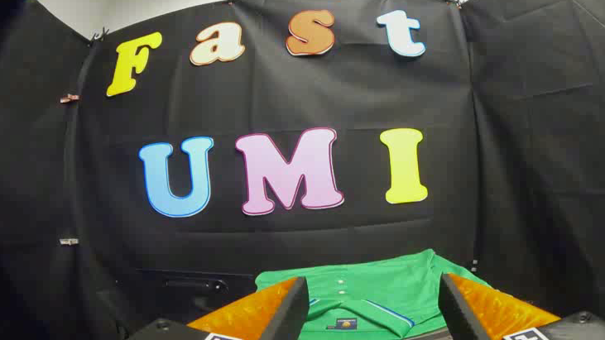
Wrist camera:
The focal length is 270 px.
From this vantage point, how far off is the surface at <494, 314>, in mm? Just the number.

73

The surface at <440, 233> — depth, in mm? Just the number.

896

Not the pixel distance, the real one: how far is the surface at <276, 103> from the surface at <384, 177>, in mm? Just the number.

487

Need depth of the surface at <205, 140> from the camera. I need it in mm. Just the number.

935

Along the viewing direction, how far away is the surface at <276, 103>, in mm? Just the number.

946

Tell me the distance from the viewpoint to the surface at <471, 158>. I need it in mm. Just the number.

900

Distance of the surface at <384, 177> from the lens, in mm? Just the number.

915

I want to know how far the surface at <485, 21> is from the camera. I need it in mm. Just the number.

769

